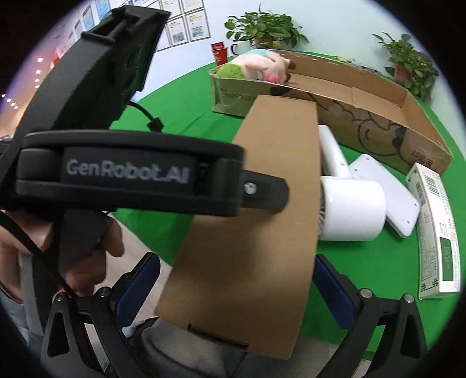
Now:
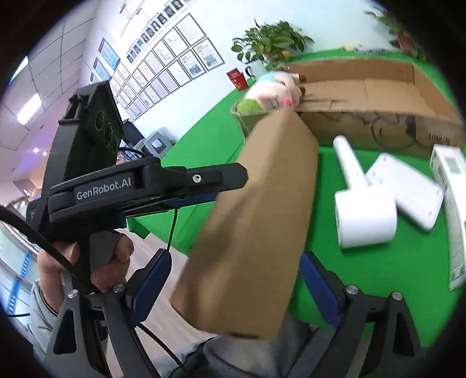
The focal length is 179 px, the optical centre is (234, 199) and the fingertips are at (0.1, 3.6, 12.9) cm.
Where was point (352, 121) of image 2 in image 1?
[341, 114]
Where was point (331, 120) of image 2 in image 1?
[319, 106]
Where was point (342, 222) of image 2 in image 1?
[330, 210]
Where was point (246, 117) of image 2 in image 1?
[224, 81]
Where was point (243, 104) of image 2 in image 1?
[225, 69]
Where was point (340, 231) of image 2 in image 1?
[326, 220]
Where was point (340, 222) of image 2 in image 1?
[328, 210]
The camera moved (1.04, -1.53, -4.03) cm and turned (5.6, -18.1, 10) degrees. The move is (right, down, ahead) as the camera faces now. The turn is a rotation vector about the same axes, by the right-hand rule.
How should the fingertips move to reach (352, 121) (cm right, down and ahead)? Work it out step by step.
In image 1: (341, 114)
Lens distortion: too large to triangulate
Depth ≈ 17.8 cm
Right of the camera ≈ 15.3 cm
Down from the camera ≈ -10.2 cm
From the fingertips = (right, down, depth) − fingertips = (15.3, -10.2, 17.8) − (0.1, 3.6, 12.9) = (15.2, -13.8, 4.9) cm
Would closing now pinch that exact spot? no
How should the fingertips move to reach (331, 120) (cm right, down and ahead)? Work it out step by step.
In image 1: (319, 106)
Lens distortion: too large to triangulate
Depth ≈ 19.7 cm
Right of the camera ≈ 12.9 cm
Down from the camera ≈ -10.6 cm
From the fingertips = (right, down, depth) − fingertips = (12.9, -10.6, 19.7) − (0.1, 3.6, 12.9) = (12.8, -14.2, 6.8) cm
Would closing now pinch that exact spot? no
